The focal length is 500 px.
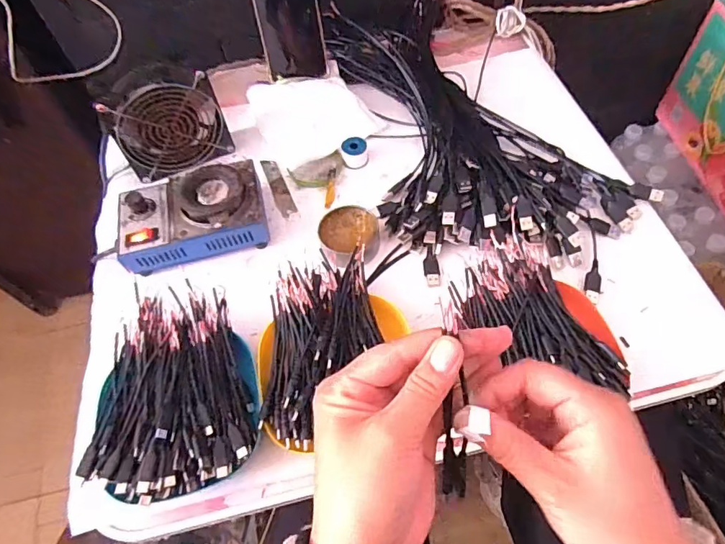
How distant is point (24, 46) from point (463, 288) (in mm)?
627

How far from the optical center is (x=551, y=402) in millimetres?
253

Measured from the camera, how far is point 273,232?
1.824ft

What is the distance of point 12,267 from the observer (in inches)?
40.57

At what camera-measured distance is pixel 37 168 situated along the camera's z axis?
2.534 feet

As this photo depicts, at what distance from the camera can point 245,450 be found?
390mm

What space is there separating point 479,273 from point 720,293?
54.4 centimetres

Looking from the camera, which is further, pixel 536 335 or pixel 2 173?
pixel 2 173

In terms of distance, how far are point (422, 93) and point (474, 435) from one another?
0.458 m

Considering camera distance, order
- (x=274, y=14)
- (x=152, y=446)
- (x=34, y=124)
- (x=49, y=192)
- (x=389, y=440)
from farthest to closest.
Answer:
1. (x=49, y=192)
2. (x=34, y=124)
3. (x=274, y=14)
4. (x=152, y=446)
5. (x=389, y=440)

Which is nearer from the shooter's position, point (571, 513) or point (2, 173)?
point (571, 513)

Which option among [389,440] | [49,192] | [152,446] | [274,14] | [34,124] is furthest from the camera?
[49,192]

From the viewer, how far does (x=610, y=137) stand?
970mm

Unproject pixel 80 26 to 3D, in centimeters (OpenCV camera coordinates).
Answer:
(-35.1, -30.6, 64.3)

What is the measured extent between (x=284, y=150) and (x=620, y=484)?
517 mm

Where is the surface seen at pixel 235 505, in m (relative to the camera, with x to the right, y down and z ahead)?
(-0.104, 0.193, 0.412)

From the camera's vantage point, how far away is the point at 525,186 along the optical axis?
0.519m

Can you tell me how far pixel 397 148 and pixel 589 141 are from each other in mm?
232

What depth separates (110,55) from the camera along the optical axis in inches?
26.14

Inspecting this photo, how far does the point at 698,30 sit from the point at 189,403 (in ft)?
3.217

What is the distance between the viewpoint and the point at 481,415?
252mm

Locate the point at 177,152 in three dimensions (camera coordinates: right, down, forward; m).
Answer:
(-0.213, -0.138, 0.589)
